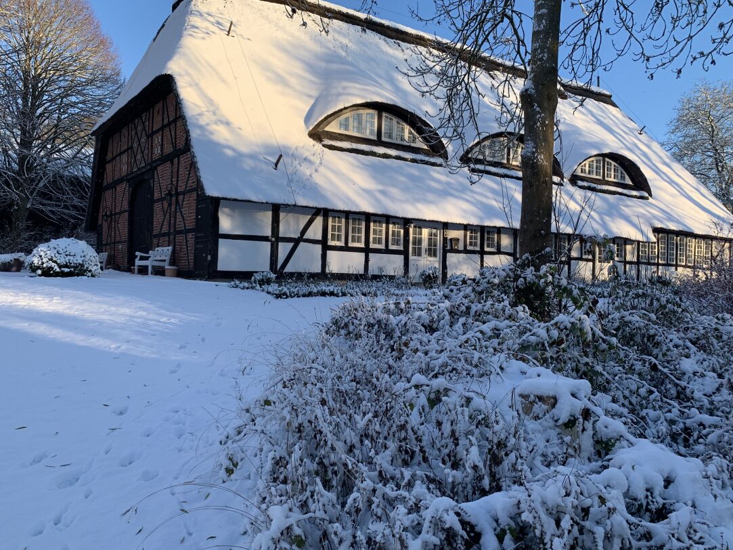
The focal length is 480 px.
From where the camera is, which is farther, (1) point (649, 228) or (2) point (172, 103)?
(1) point (649, 228)

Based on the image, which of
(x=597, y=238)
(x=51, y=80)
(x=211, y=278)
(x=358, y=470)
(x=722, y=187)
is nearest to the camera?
(x=358, y=470)

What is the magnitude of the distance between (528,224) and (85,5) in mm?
23834

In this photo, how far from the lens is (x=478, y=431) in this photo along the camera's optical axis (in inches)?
88.4

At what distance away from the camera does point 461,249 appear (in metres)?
15.9

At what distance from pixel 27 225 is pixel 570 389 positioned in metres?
22.9

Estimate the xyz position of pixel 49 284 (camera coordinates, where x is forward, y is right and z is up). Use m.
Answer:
(9.26, -6.20, -0.19)

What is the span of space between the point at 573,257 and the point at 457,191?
5.97 m

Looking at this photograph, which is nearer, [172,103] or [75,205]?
[172,103]

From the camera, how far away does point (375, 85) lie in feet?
49.3

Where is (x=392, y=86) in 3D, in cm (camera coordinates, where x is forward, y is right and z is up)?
(1624, 91, 649)

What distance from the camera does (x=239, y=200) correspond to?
11476 millimetres

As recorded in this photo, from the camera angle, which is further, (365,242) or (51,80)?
(51,80)

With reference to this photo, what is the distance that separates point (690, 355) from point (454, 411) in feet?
8.71

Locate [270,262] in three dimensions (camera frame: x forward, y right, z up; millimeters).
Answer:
(12593, -2549, 339)

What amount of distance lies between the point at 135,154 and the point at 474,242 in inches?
469

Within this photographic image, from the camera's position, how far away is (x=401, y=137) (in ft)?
51.1

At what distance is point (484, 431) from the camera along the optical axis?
2288mm

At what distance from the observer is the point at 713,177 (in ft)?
91.6

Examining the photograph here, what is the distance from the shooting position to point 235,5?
49.9 feet

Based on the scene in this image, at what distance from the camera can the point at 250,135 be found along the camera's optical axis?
12542mm

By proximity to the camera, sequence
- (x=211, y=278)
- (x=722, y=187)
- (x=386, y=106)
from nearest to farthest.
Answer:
(x=211, y=278), (x=386, y=106), (x=722, y=187)

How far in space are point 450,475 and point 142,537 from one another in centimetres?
166
